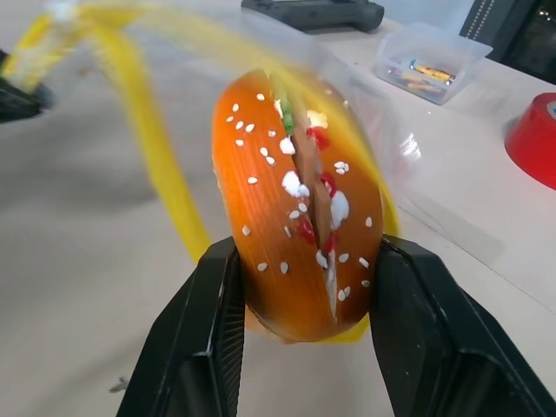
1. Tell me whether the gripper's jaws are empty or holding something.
The gripper's jaws are holding something.
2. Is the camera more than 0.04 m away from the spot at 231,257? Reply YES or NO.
YES
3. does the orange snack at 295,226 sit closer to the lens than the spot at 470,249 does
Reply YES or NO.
YES
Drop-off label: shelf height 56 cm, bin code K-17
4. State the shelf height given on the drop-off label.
The shelf height on the label is 56 cm.
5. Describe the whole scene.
A black two-jawed gripper is holding a shiny, sesame-dotted bun-shaped item with clear plastic and a yellow strip around it. Below and behind it is a pale work surface with a small clear container of little items, a roll of red tape and a dark device near the top edge.
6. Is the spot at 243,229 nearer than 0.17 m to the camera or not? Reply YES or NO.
YES
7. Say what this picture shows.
A black gripper holds a toy-like hot dog or sandwich with a glossy orange-brown bun, together with clear plastic and a yellow strip, above a pale surface.
